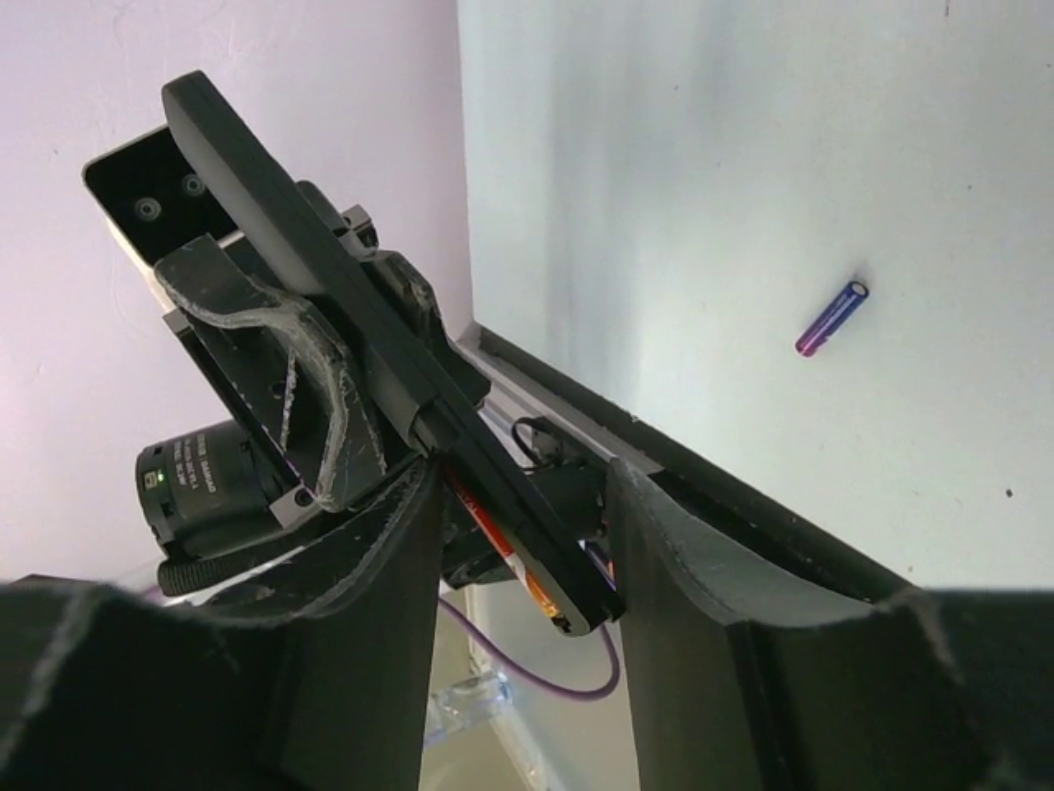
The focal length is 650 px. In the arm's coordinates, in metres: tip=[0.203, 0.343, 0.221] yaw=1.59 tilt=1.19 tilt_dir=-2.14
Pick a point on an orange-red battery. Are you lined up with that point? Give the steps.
Orange-red battery: at (493, 524)
Spot straight below the gripper: (1036, 360)
Offset right in the image ≈ 0.011 m (as if seen from straight overhead; perspective puts the point's pixel left of the landing spot)
Offset up in the image ≈ -0.004 m
Image right, in the arm's axes = (cos(yaw), sin(yaw)) = (cos(1.59), sin(1.59)) = (-0.019, 1.000)
Image up, in the arm's axes = (-sin(yaw), cos(yaw)) = (-1.000, -0.019)
Move = offset right · image right + offset up · image up = 0.011 · (-0.019, 1.000) + (-0.004) · (-1.000, -0.019) = (0.004, 0.011) m
Target = tip + move = (0.203, 0.343) + (0.004, 0.011) = (0.207, 0.354) m
Length of the move = √(0.004² + 0.011²) = 0.012 m
Lined up (within 0.02 m)? 0.012 < 0.02, so yes
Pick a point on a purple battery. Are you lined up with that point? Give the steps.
Purple battery: at (832, 318)
Spot straight below the gripper: (1036, 360)
Offset right in the image ≈ -0.082 m
Offset up in the image ≈ 0.000 m
Image right, in the arm's axes = (cos(yaw), sin(yaw)) = (cos(1.59), sin(1.59)) = (-0.019, 1.000)
Image up, in the arm's axes = (-sin(yaw), cos(yaw)) = (-1.000, -0.019)
Move = offset right · image right + offset up · image up = -0.082 · (-0.019, 1.000) + 0.000 · (-1.000, -0.019) = (0.002, -0.082) m
Target = tip + move = (0.203, 0.343) + (0.002, -0.082) = (0.205, 0.261) m
Length of the move = √(0.002² + (-0.082)²) = 0.082 m
Lined up (within 0.02 m)? 0.082 ≥ 0.02, so no
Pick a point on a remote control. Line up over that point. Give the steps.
Remote control: at (313, 249)
Spot straight below the gripper: (1036, 360)
Offset right in the image ≈ -0.019 m
Offset up in the image ≈ 0.050 m
Image right, in the arm's axes = (cos(yaw), sin(yaw)) = (cos(1.59), sin(1.59)) = (-0.019, 1.000)
Image up, in the arm's axes = (-sin(yaw), cos(yaw)) = (-1.000, -0.019)
Move = offset right · image right + offset up · image up = -0.019 · (-0.019, 1.000) + 0.050 · (-1.000, -0.019) = (-0.050, -0.020) m
Target = tip + move = (0.203, 0.343) + (-0.050, -0.020) = (0.153, 0.323) m
Length of the move = √((-0.050)² + (-0.020)²) = 0.054 m
Lined up already (within 0.02 m)? 0.054 ≥ 0.02, so no
